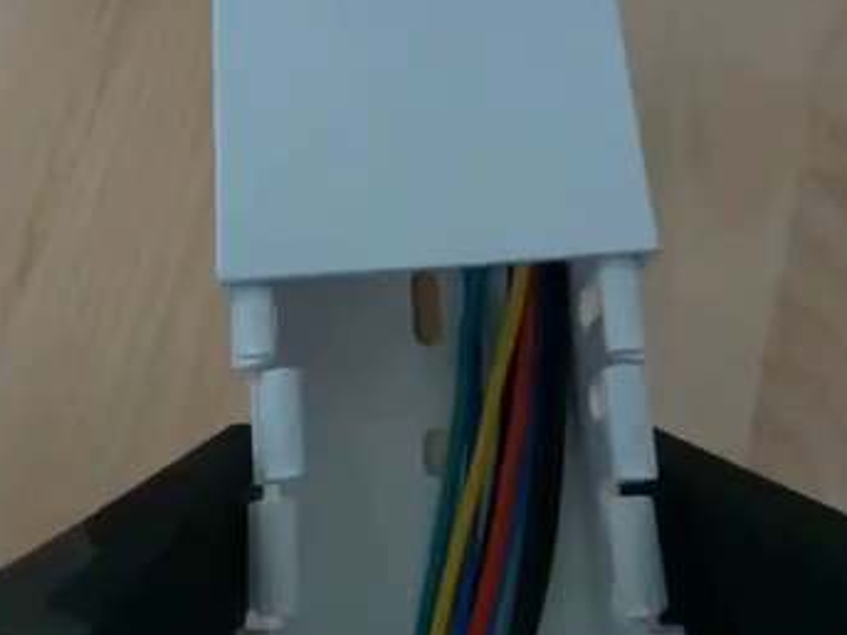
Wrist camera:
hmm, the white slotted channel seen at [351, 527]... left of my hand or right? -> left
